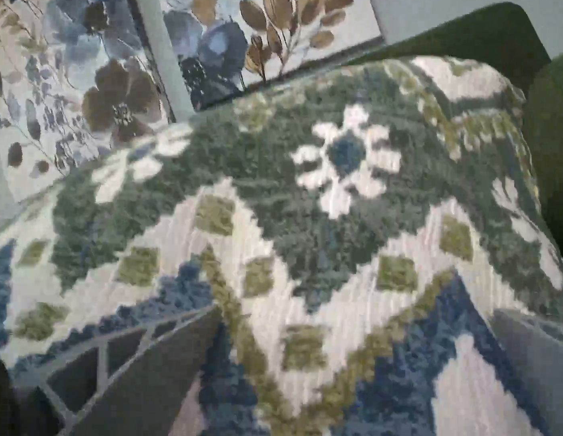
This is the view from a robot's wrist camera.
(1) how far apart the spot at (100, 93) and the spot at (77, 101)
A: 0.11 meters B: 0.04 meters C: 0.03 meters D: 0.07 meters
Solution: A
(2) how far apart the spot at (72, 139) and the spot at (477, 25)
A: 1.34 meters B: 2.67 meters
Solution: A
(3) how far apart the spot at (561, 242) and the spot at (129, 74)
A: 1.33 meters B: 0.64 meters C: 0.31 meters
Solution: A
